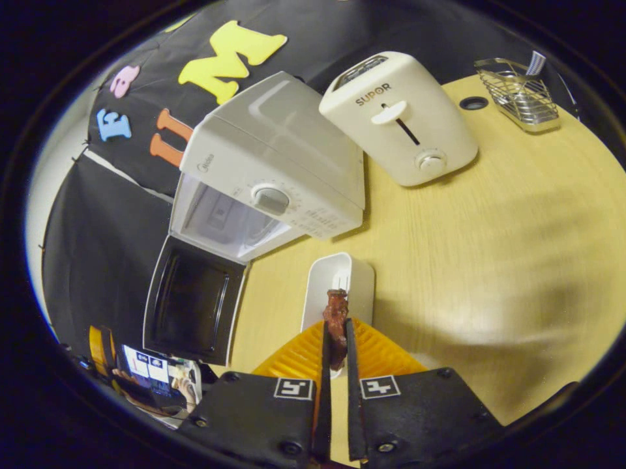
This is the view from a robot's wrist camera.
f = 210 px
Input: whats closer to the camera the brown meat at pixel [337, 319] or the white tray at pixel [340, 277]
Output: The brown meat
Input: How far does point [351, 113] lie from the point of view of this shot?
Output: 15.7 centimeters
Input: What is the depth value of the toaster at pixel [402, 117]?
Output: 14.1 centimeters
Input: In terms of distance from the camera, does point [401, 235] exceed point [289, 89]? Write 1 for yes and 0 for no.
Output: 0
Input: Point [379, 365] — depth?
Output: 7.7 centimeters
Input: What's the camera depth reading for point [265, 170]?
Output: 19.3 centimeters
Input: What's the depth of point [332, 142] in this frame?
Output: 27.8 centimeters
